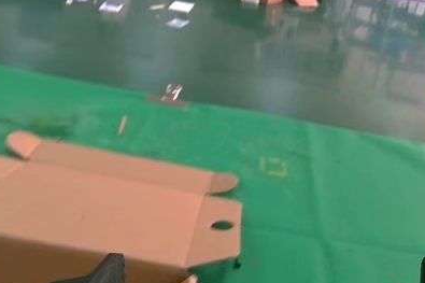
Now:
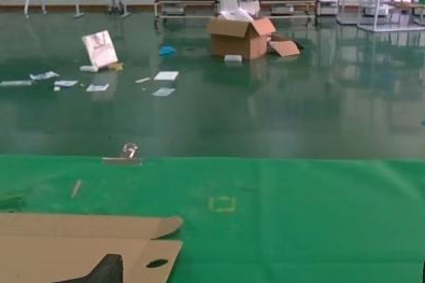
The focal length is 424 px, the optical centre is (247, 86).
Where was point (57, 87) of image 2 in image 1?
[70, 0]
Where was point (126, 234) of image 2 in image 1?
[180, 184]
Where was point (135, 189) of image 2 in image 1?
[183, 136]
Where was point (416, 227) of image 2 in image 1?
out of view
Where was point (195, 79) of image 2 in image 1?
[208, 14]
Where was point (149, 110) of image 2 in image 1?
[159, 39]
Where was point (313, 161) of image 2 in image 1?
[362, 135]
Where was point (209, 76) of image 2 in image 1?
[222, 14]
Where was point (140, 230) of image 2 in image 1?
[194, 183]
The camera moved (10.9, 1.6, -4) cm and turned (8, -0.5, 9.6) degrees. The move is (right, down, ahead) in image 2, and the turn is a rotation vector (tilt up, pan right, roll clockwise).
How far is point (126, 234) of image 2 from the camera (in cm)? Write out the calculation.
In image 1: (180, 184)
Lens distortion: small
Without the rotation = (180, 184) rotated by (-8, 0.5, -9.6) degrees = (204, 259)
Disparity in x = 204 − 126 = 78 px
Pixels from centre = 204 − 247 = -43 px
Depth = (focal length × move right − pixels from centre × move ahead) ÷ disparity = (424 × 10.9 − (-43) × (-4)) ÷ 78 = (4621.6 − 172) ÷ 78 = 4449.6 ÷ 78 = 57.0 cm
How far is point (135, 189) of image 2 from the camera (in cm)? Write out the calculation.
In image 1: (183, 136)
Lens distortion: small
Without the rotation = (183, 136) rotated by (-8, 0.5, -9.6) degrees = (200, 207)
Disparity in x = 200 − 135 = 65 px
Pixels from centre = 200 − 247 = -47 px
Depth = (focal length × move right − pixels from centre × move ahead) ÷ disparity = (424 × 10.9 − (-47) × (-4)) ÷ 65 = (4621.6 − 188) ÷ 65 = 4433.6 ÷ 65 = 68.2 cm
